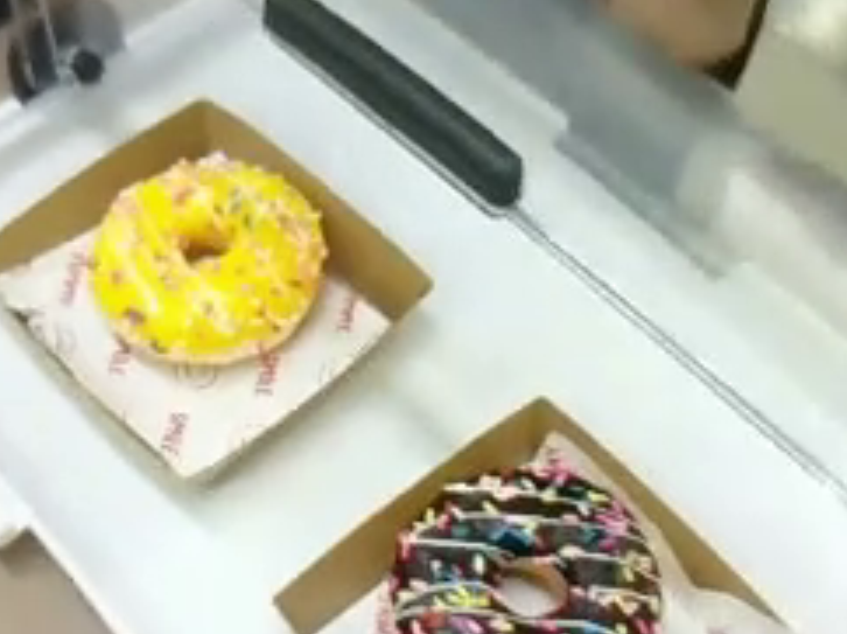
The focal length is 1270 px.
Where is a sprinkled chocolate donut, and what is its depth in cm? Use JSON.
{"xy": [540, 523], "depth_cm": 41.8}
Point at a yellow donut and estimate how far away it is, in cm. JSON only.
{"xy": [211, 246], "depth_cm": 50.6}
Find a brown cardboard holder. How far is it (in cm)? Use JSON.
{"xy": [369, 260], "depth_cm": 49.8}
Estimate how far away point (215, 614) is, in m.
0.44
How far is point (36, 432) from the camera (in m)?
0.48
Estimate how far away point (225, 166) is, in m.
0.52
